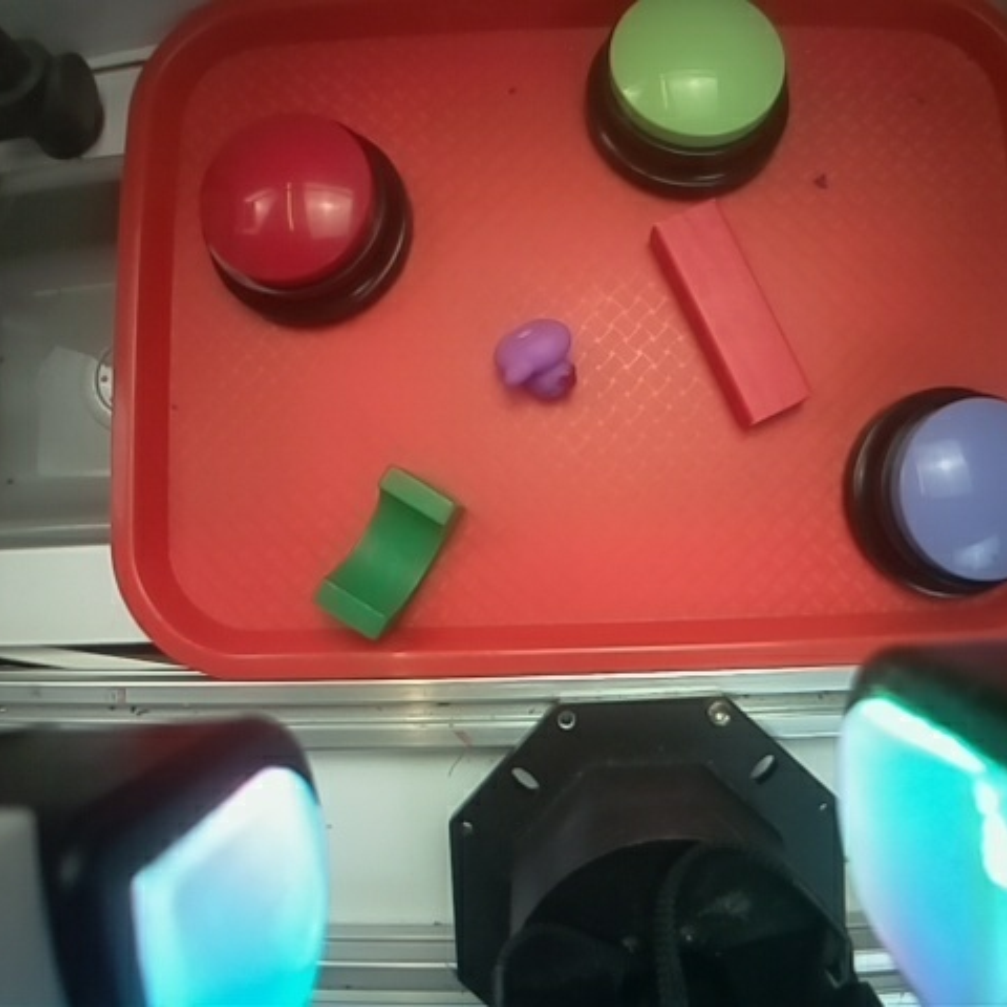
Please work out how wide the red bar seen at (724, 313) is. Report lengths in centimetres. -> 3.1 cm.
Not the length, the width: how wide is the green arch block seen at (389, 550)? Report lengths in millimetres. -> 29 mm.
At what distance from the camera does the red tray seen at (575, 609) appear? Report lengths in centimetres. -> 29.0 cm.
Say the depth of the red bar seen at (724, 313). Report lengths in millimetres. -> 281 mm.
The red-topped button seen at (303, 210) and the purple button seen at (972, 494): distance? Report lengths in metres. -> 0.280 m.
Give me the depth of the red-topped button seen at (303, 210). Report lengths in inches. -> 10.3 in.
